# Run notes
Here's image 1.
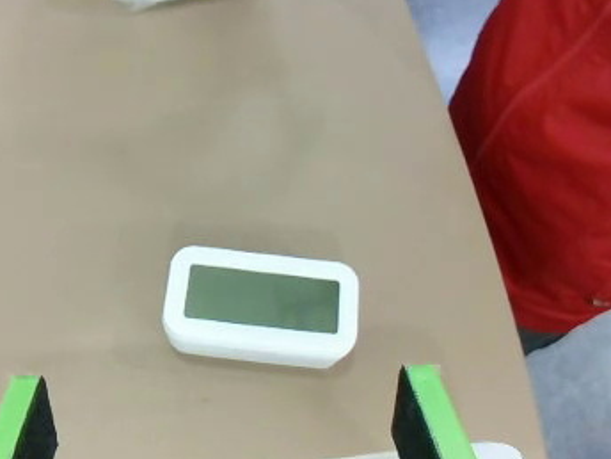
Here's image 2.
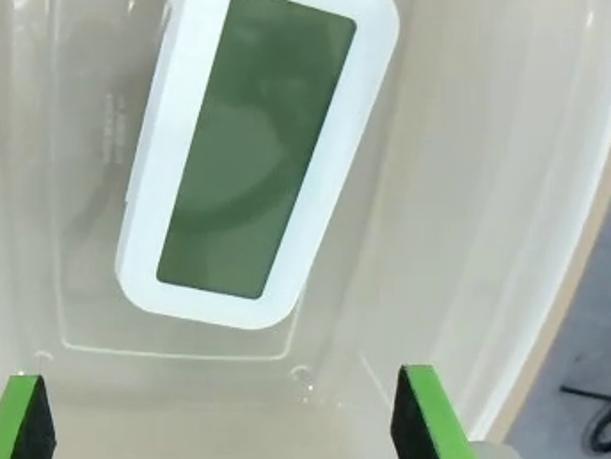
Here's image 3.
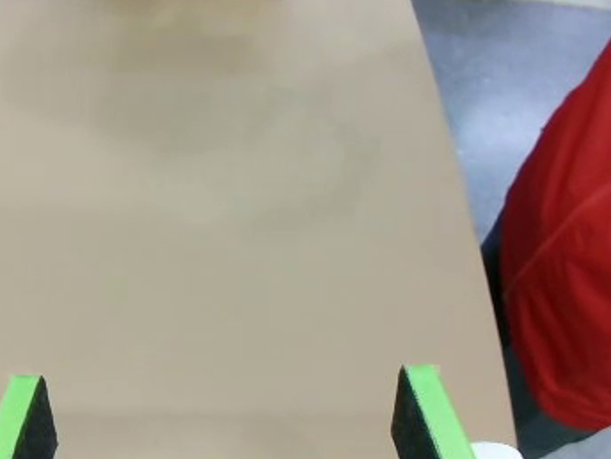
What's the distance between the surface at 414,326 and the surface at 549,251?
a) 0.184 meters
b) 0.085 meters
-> a
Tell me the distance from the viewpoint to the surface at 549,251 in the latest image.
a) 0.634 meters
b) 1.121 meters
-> a
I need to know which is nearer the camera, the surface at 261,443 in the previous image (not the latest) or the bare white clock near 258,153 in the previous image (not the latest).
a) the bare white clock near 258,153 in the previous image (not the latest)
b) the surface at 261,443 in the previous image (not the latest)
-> a
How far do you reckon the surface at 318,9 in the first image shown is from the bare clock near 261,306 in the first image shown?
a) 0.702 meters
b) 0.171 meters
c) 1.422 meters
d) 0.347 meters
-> d
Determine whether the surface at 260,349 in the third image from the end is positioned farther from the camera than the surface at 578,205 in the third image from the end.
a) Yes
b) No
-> b
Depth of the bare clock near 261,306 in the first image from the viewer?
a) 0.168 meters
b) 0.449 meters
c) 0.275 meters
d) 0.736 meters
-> b
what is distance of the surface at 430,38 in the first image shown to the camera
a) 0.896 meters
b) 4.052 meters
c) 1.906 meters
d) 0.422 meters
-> c
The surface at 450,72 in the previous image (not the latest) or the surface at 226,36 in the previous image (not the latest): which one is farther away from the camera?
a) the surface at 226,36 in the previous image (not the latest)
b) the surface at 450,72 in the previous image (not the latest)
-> b
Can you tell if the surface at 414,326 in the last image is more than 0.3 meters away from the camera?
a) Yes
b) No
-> a
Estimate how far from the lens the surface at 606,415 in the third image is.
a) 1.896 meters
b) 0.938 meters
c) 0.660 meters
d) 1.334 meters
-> c
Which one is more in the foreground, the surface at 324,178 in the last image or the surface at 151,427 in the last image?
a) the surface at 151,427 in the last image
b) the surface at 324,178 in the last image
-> a
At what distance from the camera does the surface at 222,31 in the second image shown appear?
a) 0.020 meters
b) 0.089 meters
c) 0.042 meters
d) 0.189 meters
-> d
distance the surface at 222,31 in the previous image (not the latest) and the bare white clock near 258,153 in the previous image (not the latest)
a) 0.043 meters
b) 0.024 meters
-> a
